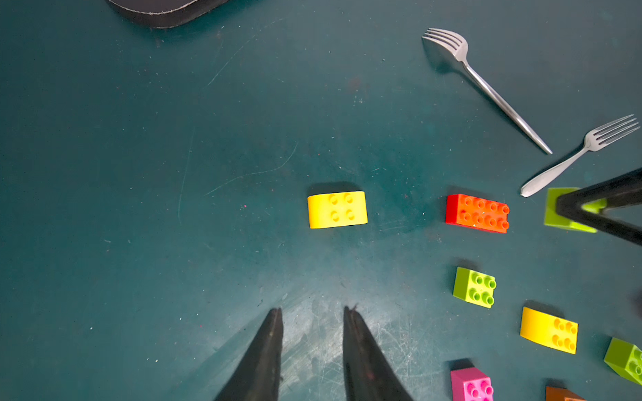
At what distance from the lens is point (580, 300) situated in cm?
30.2

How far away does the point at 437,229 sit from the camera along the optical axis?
0.27m

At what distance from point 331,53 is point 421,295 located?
11.03 inches

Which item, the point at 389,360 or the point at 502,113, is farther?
the point at 502,113

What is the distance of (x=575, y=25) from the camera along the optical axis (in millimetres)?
348

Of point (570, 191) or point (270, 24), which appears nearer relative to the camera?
point (570, 191)

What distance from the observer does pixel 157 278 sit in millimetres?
214

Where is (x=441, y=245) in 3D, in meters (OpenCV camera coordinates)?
(0.139, 0.048, 0.273)

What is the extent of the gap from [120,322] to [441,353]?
0.32m

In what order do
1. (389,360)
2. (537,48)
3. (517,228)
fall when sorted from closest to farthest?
(389,360)
(517,228)
(537,48)

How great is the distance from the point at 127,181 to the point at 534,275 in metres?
0.47

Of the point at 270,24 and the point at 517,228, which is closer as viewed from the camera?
the point at 270,24

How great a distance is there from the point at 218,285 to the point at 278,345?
16.1cm

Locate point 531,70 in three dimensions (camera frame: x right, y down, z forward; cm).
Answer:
(29.4, -17.0, 32.3)

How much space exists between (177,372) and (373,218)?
234mm

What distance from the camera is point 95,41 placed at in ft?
0.72

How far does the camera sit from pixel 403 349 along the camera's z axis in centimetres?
25.3

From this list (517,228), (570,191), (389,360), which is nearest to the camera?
(570,191)

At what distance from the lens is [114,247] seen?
0.21 m

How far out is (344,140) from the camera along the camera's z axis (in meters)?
0.26

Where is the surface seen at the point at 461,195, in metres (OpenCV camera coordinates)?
(0.157, -0.006, 0.262)

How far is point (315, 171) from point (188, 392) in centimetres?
22.9

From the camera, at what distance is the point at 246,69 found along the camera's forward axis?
0.25 meters
